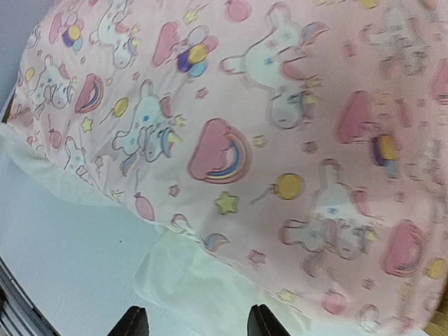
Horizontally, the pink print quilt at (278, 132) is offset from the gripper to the right.
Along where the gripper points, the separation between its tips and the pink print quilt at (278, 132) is 6.9 centimeters.
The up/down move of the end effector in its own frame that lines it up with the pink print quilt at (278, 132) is 5.4 centimeters up.
